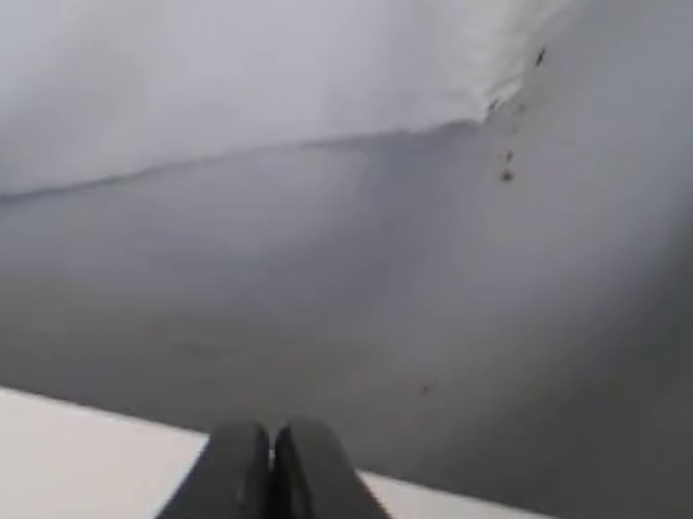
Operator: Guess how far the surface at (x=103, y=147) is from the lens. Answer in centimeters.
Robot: 92.8 centimeters
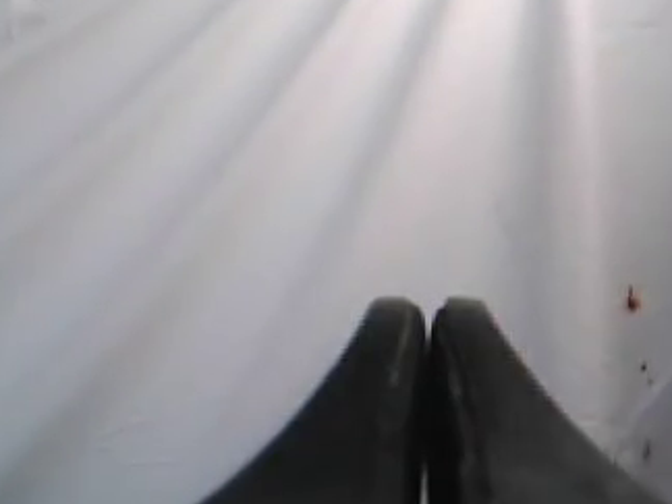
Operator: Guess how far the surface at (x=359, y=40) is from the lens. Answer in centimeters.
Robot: 101.8 centimeters
